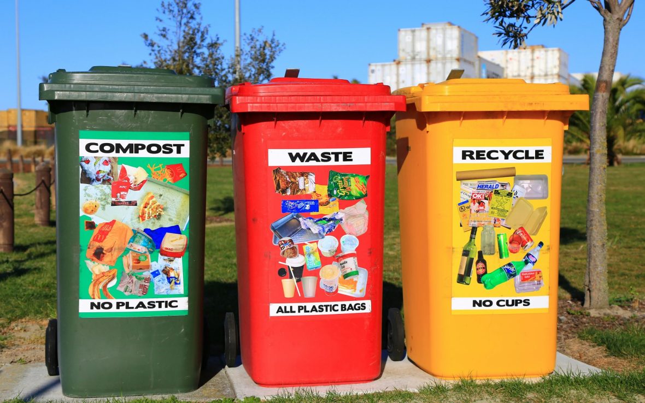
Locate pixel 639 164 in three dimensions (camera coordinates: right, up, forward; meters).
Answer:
(13.96, 1.65, 31.39)

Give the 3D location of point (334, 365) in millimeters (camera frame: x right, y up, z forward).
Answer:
(76, -1066, 4625)

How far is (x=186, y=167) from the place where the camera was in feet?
14.3

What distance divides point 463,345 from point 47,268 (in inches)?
229

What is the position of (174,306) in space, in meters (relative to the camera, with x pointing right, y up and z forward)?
(-0.92, -0.65, 4.42)

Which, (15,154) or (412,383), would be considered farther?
(15,154)

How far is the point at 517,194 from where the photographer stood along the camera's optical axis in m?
4.66

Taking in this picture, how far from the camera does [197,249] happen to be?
14.6 ft

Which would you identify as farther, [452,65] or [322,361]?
[452,65]

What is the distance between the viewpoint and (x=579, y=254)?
1005 centimetres

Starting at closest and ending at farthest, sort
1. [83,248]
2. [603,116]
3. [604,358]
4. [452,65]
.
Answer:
[83,248] → [604,358] → [603,116] → [452,65]

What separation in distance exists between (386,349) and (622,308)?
266 centimetres

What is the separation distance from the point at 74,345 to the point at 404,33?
32.1m

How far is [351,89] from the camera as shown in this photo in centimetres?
448

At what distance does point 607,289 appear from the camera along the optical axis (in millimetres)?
6473

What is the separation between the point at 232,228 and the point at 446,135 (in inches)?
331

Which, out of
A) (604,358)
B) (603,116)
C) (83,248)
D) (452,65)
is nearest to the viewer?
(83,248)

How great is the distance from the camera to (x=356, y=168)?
4.51 metres

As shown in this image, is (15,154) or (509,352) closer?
(509,352)

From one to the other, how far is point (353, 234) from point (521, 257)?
114cm

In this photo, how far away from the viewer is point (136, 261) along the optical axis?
14.3 feet

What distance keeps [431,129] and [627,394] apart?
2.05 metres

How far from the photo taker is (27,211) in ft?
49.9
